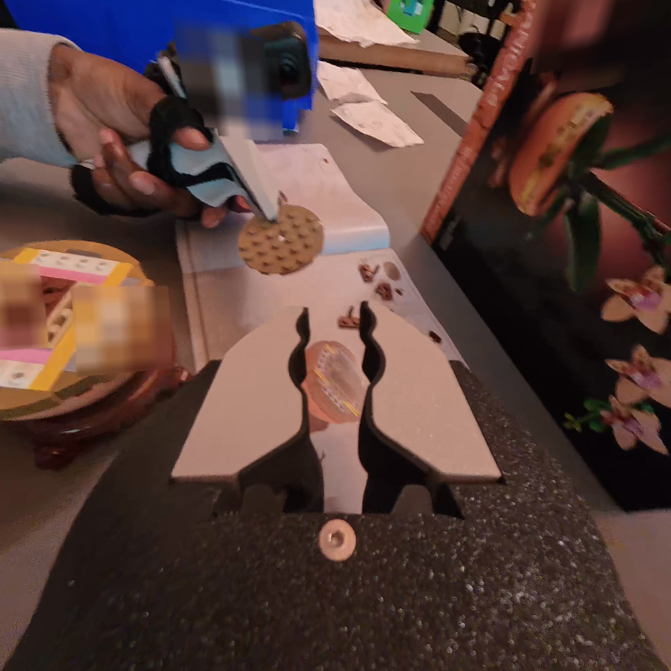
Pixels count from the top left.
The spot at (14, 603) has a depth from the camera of 12.0 cm.
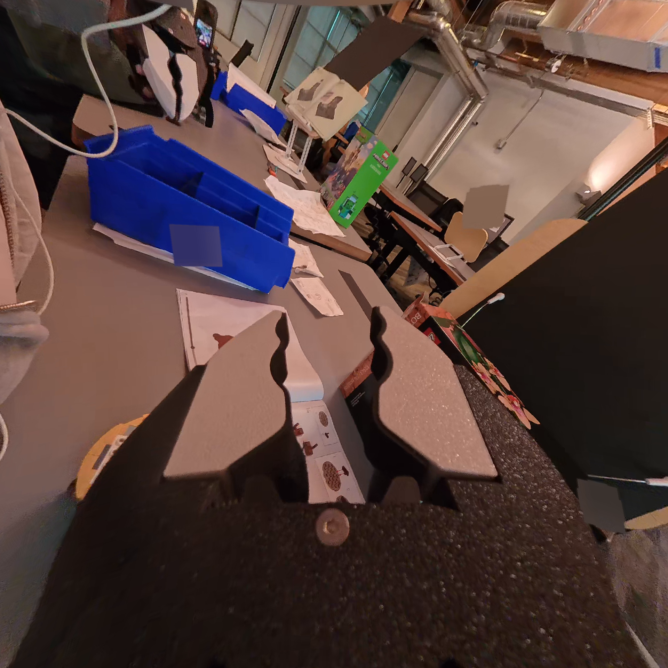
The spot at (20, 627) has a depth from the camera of 16.0 cm.
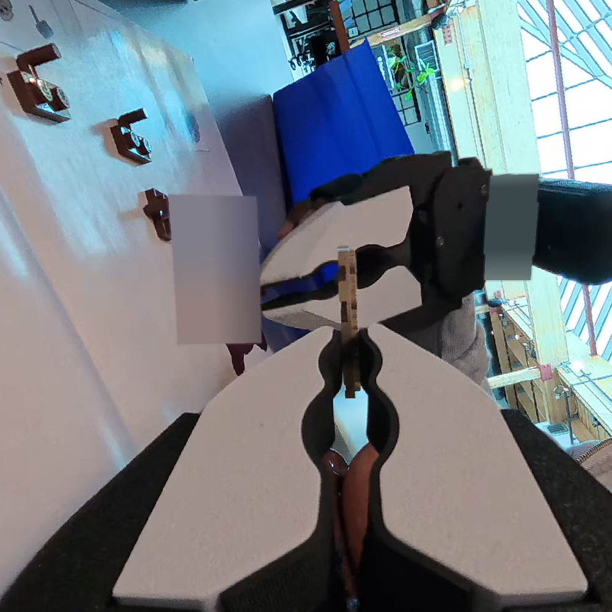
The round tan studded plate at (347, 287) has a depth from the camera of 14.1 cm.
